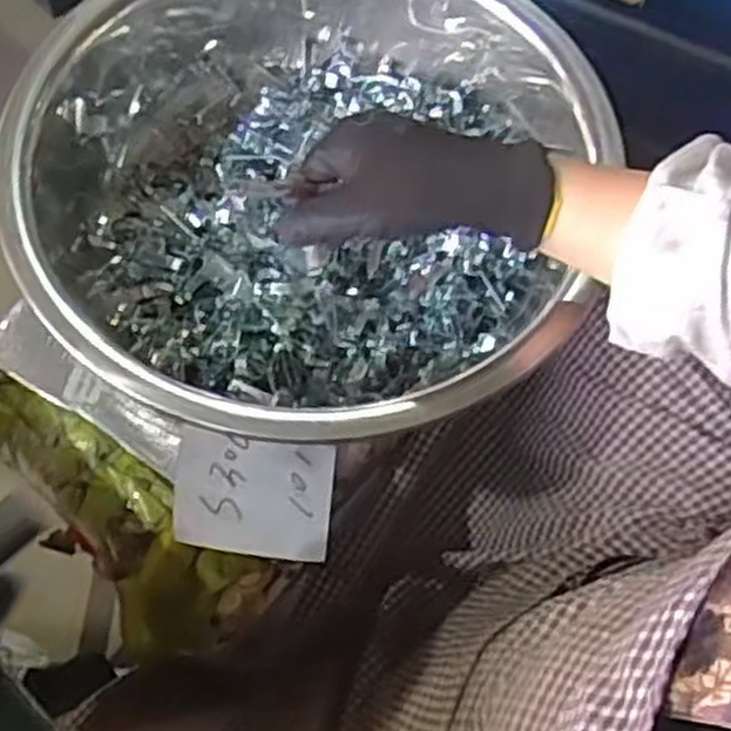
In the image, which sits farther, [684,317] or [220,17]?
[220,17]

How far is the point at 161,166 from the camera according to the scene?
691mm

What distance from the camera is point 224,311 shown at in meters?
0.593

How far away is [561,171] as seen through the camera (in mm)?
464

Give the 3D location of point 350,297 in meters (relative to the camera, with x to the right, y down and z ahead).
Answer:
(-0.010, -0.045, 0.612)

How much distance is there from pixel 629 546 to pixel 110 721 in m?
0.365

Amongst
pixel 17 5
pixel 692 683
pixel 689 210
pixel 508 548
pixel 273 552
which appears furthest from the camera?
pixel 17 5

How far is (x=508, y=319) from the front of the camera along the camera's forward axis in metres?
0.618

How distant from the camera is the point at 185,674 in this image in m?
0.640

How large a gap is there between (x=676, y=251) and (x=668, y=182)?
0.034 meters

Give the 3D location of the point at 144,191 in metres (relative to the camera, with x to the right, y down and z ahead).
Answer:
(-0.165, -0.130, 0.679)

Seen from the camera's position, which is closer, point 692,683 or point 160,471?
point 692,683

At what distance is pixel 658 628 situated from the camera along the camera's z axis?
292mm

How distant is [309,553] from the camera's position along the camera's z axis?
569mm

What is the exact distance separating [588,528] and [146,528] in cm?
27.9

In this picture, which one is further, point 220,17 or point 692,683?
point 220,17

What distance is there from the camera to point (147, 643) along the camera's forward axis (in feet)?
1.888

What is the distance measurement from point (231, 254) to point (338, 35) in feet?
0.697

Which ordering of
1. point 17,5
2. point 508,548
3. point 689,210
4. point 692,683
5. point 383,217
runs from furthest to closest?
1. point 17,5
2. point 508,548
3. point 383,217
4. point 689,210
5. point 692,683

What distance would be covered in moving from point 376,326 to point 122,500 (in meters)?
0.201

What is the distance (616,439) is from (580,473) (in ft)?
0.113

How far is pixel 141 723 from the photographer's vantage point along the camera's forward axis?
0.619 m

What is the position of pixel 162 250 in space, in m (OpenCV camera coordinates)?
(-0.141, -0.080, 0.630)
